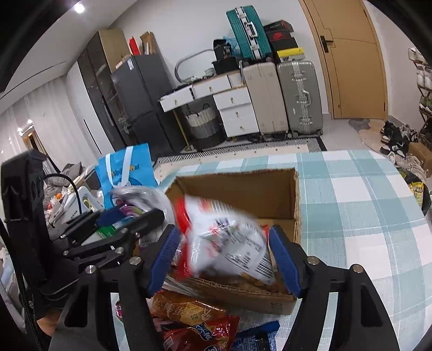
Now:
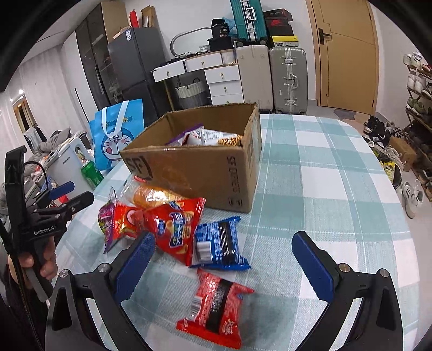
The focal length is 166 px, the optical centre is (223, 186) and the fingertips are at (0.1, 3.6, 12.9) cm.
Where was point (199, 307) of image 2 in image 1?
out of view
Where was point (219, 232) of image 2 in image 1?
[257, 349]
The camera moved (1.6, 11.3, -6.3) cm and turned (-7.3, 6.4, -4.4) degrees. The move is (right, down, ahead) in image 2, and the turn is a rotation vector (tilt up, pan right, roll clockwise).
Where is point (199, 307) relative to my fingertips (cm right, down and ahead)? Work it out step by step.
In image 1: out of view, so can't triangulate
Depth by eye ≈ 13.9 cm
Right of the camera ≈ -2.5 cm
Down from the camera ≈ 12.6 cm
From the fingertips = (right, down, depth) - fingertips = (-2.5, 12.6, 13.9) - (0.1, 3.6, 12.9) = (-2.6, 9.0, 1.0) cm
Would the fingertips close on that exact spot? no
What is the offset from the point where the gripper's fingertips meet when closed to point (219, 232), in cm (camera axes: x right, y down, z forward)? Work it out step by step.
In image 1: (257, 349)
Lens distortion: too large to triangulate
Depth by eye ≈ 20.3 cm
Right of the camera ≈ -0.5 cm
Down from the camera ≈ 5.8 cm
From the fingertips = (right, down, depth) - fingertips = (-0.5, 5.8, 20.3) - (0.1, 3.6, 12.9) = (-0.6, 2.2, 7.4) cm
Would the fingertips close on that exact spot? no
